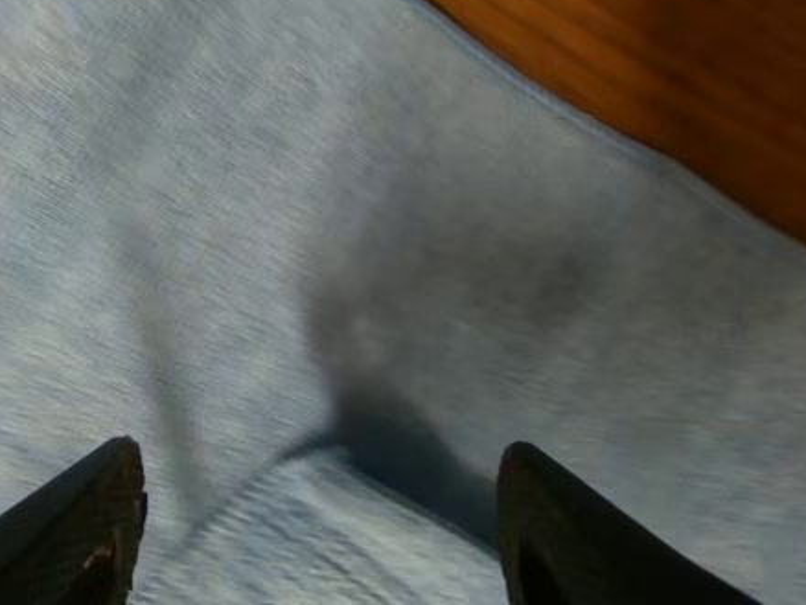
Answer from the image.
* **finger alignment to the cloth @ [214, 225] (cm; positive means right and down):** -2.6, -2.0
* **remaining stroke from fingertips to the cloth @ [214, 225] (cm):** 6.7
